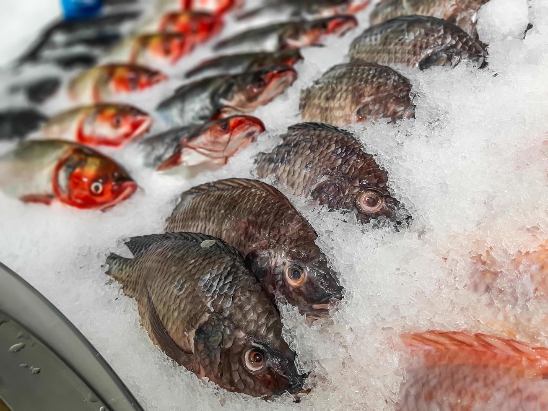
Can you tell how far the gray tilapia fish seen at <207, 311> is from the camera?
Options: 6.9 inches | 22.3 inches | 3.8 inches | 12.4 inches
22.3 inches
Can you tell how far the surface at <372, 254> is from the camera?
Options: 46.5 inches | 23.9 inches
23.9 inches
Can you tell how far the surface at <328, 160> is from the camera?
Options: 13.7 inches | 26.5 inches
26.5 inches
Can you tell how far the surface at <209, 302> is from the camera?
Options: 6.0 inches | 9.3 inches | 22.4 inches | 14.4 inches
22.4 inches
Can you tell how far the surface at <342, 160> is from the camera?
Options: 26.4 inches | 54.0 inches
26.4 inches
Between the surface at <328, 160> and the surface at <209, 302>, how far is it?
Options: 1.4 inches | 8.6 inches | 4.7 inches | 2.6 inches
8.6 inches
